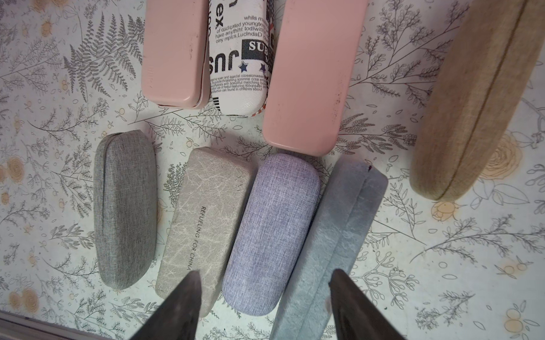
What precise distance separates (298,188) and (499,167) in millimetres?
158

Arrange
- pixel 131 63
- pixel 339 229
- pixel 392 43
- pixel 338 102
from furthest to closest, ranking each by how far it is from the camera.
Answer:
pixel 131 63, pixel 392 43, pixel 338 102, pixel 339 229

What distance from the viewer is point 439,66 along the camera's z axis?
191 millimetres

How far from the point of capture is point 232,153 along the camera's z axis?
8.80 inches

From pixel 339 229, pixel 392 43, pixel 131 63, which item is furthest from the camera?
pixel 131 63

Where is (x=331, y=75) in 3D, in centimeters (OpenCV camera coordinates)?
(5.0, -7.6, 17.4)

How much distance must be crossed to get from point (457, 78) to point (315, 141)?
0.107 meters

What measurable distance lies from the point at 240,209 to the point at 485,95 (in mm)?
192

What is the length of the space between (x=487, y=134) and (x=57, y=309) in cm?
48.7

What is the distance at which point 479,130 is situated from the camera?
13.3cm

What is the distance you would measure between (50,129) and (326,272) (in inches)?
14.27

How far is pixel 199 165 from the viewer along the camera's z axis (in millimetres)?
191

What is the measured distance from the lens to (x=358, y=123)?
20.3cm

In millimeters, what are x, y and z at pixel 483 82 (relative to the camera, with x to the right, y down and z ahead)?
(133, -52, 133)

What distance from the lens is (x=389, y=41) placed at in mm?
197

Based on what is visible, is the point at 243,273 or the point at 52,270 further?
the point at 52,270

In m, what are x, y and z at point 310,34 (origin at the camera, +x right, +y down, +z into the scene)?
(0.033, -0.110, 0.177)

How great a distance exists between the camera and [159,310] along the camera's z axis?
0.068 metres

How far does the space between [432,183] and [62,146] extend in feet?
1.313

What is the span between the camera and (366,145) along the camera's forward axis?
202 mm

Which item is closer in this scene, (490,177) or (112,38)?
(490,177)

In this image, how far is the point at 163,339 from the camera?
0.200 feet

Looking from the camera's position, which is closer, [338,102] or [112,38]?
[338,102]
